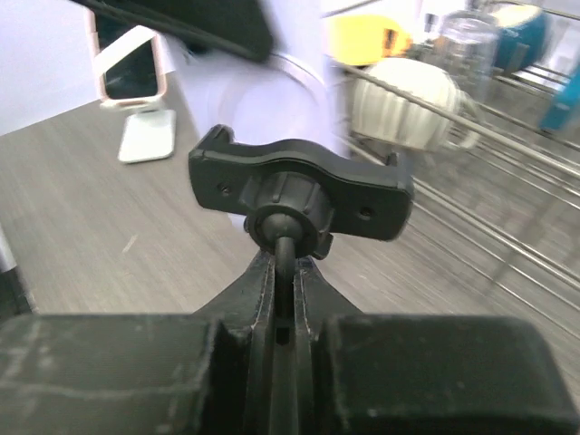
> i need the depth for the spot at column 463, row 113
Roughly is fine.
The spot at column 463, row 113 sits about 35 cm away.
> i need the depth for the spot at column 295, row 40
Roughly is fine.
The spot at column 295, row 40 sits about 16 cm away.
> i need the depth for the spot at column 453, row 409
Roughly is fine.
The spot at column 453, row 409 sits about 3 cm away.
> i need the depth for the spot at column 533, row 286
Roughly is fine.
The spot at column 533, row 286 sits about 32 cm away.
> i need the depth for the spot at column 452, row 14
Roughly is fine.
The spot at column 452, row 14 sits about 42 cm away.
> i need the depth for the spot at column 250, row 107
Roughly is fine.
The spot at column 250, row 107 sits about 18 cm away.
